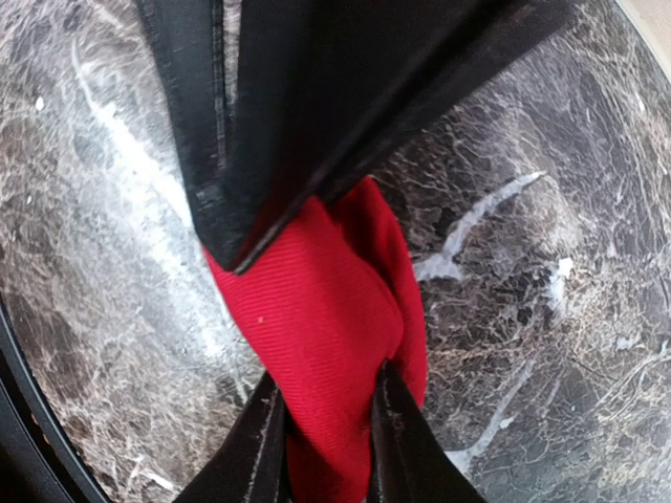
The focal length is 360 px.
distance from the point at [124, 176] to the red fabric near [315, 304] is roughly 2.8 inches
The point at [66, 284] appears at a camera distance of 3.6 inches.
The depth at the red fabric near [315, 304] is 2.5 inches.
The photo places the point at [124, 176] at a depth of 3.6 inches.
